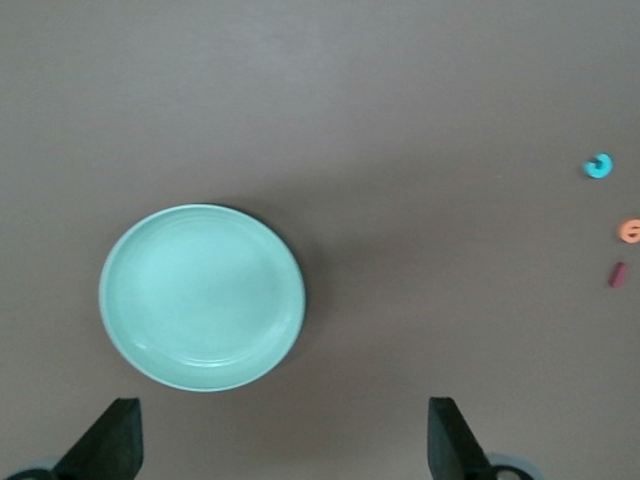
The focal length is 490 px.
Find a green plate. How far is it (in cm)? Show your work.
Location: (203, 287)
Edges: (99, 297), (304, 297)
Apparent size = 304 - 99 = 205 px
Real size ≈ 19.9 cm
Depth = focal length × real size / apparent size = 490 × 19.9 / 205 = 47.6 cm
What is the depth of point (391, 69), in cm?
46.2
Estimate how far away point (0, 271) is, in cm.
47.9
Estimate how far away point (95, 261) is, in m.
0.484
